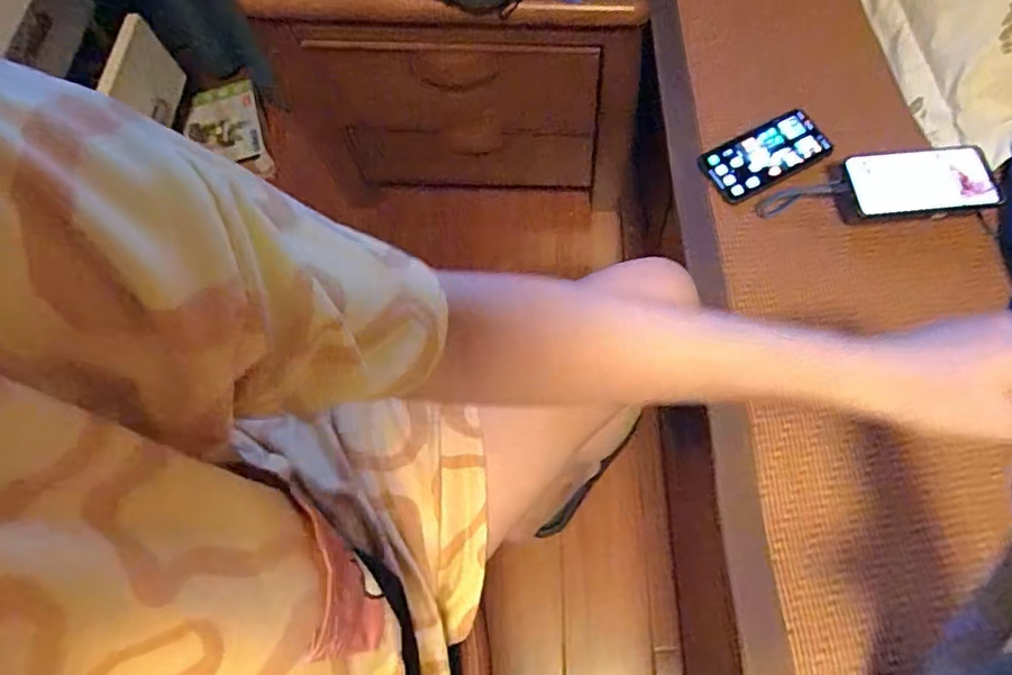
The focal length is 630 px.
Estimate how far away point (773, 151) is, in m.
0.734
